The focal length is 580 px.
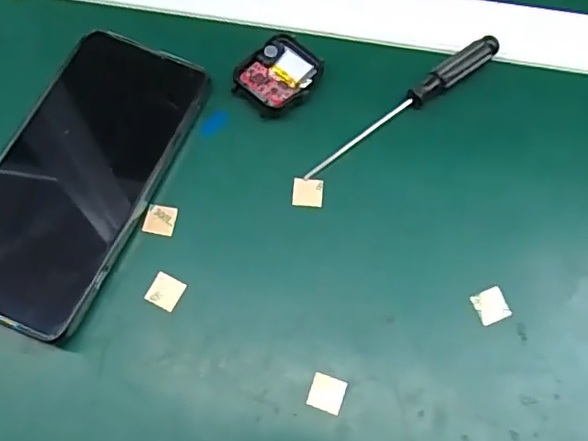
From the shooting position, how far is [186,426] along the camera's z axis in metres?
0.26

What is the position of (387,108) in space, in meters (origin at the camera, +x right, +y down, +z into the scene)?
(0.051, -0.061, 0.317)

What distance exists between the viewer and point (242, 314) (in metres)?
0.28

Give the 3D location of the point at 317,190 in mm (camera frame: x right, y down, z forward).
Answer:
(12, -16, 305)

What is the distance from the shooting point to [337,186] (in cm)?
30.6

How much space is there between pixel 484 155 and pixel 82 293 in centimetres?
21.6

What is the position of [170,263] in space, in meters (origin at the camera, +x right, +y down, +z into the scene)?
(-0.062, 0.022, 0.290)

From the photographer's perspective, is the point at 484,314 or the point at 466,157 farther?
the point at 466,157

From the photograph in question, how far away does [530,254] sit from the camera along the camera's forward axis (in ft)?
0.97

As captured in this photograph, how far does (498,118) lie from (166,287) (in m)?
0.20

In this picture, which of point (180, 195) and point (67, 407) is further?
point (180, 195)

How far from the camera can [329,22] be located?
339 mm

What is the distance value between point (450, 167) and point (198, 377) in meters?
0.17

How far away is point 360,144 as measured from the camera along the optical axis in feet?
1.03

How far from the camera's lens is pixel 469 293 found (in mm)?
287

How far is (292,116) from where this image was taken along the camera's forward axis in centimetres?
31.6

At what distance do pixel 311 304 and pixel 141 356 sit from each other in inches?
3.34

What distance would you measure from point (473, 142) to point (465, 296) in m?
0.09

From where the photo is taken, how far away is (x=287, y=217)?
300 mm

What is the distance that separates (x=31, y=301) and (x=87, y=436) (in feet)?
0.22

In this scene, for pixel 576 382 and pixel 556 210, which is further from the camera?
pixel 556 210
